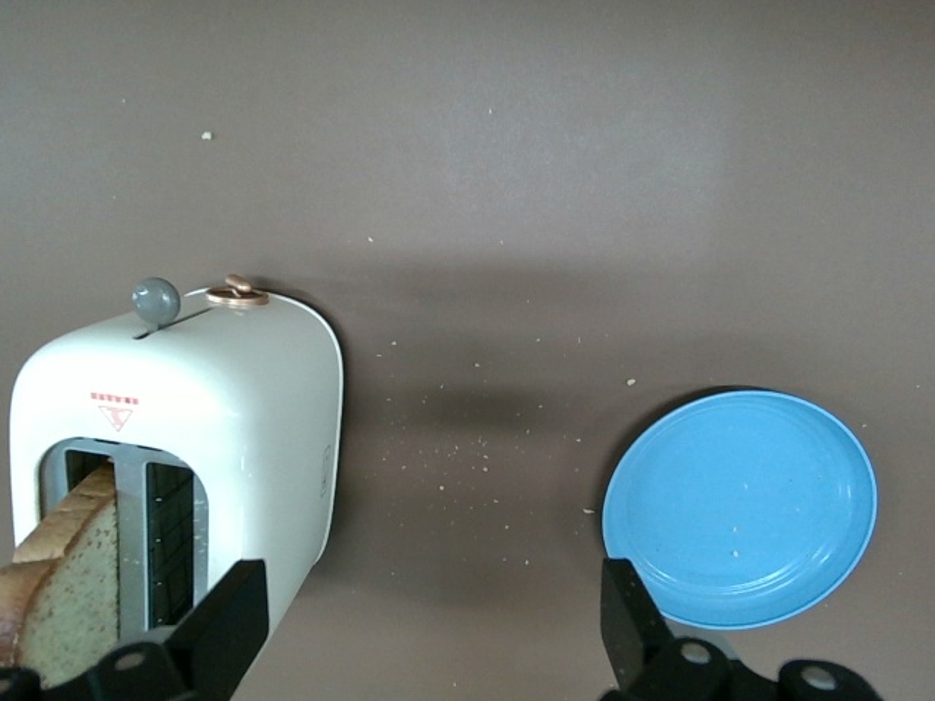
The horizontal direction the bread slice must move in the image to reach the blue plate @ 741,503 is right.
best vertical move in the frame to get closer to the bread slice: down
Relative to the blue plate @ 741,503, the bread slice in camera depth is closer.
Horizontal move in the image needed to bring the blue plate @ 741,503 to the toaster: left.
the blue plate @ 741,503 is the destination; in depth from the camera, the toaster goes farther
